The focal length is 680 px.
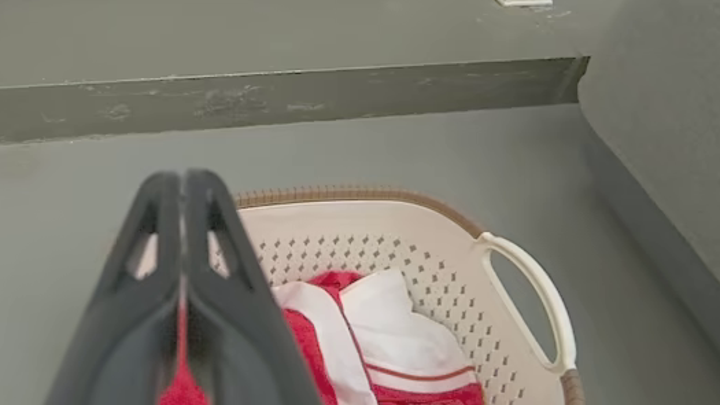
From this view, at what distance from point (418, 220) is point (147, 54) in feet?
1.215

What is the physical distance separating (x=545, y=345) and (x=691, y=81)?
24.9 centimetres

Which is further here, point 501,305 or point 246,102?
point 246,102

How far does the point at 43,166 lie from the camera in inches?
26.35

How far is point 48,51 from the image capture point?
693mm

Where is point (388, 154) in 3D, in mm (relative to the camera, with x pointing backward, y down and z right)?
(-807, -56, 31)

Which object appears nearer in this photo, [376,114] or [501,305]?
[501,305]

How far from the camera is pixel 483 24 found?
917 millimetres

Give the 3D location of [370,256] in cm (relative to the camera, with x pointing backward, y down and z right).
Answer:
(-59.1, 4.4, 0.8)

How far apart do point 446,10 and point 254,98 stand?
0.311m

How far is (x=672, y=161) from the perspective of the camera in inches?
25.54

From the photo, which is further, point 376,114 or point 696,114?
point 376,114

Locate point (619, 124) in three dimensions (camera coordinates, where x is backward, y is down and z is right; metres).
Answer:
(-0.702, -0.074, 0.231)

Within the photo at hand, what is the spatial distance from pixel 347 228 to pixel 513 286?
0.692 ft

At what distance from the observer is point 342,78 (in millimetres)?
790

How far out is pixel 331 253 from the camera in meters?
0.579

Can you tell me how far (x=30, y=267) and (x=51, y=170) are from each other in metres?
0.131

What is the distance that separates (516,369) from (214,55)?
0.454m

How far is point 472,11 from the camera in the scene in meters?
0.934

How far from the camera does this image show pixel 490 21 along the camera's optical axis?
92.6 centimetres

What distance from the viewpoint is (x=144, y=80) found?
69.2cm
